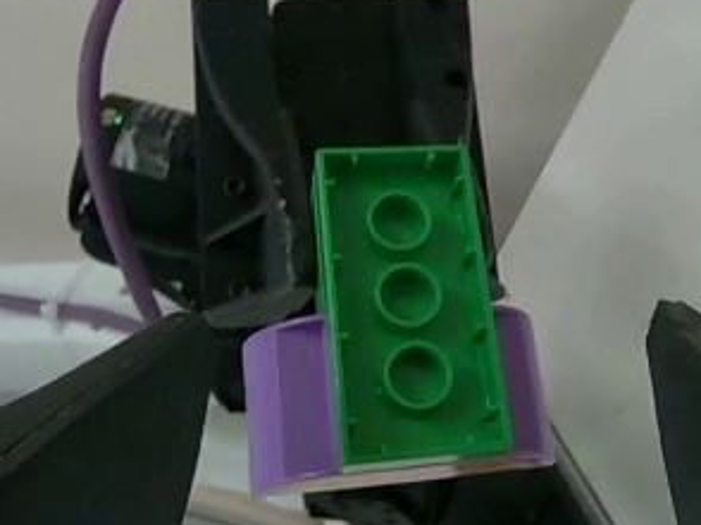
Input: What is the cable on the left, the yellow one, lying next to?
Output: The cable is purple, not yellow; it runs beside a black device.
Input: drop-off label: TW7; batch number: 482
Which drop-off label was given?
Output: The drop-off label is TW7.
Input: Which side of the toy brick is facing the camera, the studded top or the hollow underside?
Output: The hollow underside of the brick is facing the camera.
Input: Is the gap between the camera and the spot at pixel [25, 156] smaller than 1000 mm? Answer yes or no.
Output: yes
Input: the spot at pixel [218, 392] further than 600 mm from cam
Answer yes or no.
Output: no
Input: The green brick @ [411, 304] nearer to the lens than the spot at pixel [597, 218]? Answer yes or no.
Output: yes
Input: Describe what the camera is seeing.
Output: A toy brick is held between purple pads in front of black mechanical parts, with dark gripper fingers at the edges and a pale surface on the right.
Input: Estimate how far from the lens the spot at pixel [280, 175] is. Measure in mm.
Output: Roughly 225 mm.
